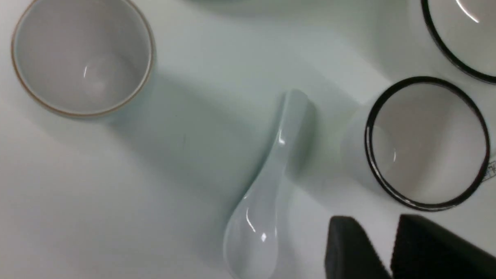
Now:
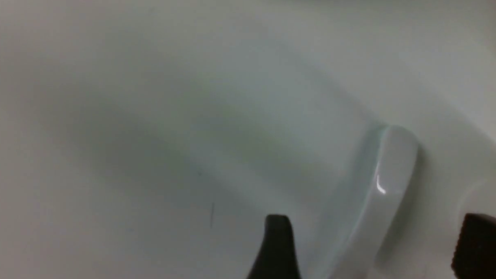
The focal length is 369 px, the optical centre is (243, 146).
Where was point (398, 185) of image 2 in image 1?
[299, 126]
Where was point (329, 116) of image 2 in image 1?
[253, 82]
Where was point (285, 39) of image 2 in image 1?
[225, 38]
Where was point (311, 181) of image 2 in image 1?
[244, 122]
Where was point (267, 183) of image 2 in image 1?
[216, 122]
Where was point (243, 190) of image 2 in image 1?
[201, 126]
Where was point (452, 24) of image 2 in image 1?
[325, 31]
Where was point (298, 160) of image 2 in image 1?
[235, 108]
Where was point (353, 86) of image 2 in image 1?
[267, 65]
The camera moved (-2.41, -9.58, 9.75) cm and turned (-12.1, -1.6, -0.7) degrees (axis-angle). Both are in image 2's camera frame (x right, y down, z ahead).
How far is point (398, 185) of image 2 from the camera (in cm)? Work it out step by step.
In image 1: (299, 126)
Lens distortion: small
With the camera's turn undone = (299, 126) rotated by (12.1, 1.6, 0.7) degrees = (312, 46)
Disparity in y = 46 - 185 = -139 px
Pixels from centre = 46 - 146 = -100 px
Depth = (focal length × move down - pixels from centre × move ahead) / disparity = (369 × (-9.58) - (-100) × 9.75) / (-139) = (-3535.02 - (-975)) / (-139) = -2560.02 / (-139) = 18.4 cm
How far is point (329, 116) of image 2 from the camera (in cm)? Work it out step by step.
In image 1: (253, 82)
Lens distortion: small
With the camera's turn undone = (253, 82) rotated by (12.1, 1.6, 0.7) degrees = (266, -3)
Disparity in y = -3 - 116 = -119 px
Pixels from centre = -3 - 146 = -149 px
Depth = (focal length × move down - pixels from centre × move ahead) / disparity = (369 × (-9.58) - (-149) × 9.75) / (-119) = (-3535.02 - (-1452.75)) / (-119) = -2082.27 / (-119) = 17.5 cm
